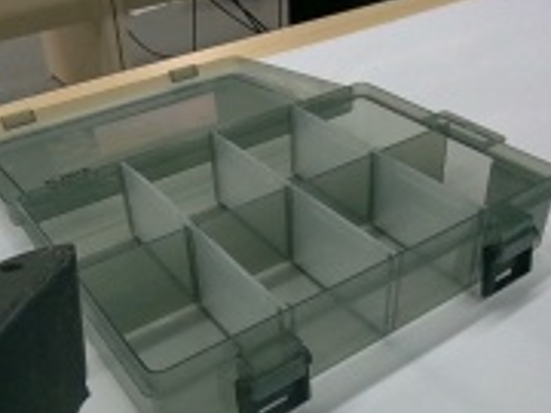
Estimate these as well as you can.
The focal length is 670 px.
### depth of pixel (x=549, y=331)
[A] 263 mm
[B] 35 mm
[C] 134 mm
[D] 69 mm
[A]

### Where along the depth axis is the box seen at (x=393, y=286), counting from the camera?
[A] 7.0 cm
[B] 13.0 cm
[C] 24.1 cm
[C]

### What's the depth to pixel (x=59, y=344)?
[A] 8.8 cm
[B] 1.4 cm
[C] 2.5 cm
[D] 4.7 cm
[A]

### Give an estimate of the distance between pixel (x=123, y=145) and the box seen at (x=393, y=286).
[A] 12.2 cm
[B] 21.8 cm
[B]

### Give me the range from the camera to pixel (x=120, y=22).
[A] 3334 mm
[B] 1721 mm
[B]

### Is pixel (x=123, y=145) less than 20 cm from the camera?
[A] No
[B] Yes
[A]

